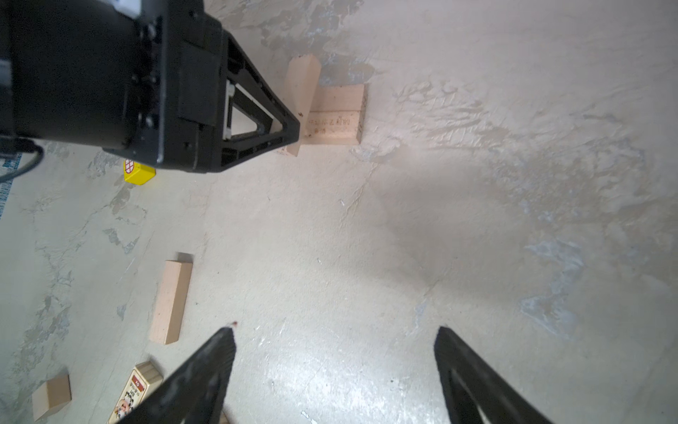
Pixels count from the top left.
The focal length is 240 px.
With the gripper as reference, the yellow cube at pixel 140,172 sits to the left.
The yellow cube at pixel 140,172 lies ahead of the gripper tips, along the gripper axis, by 224 mm.
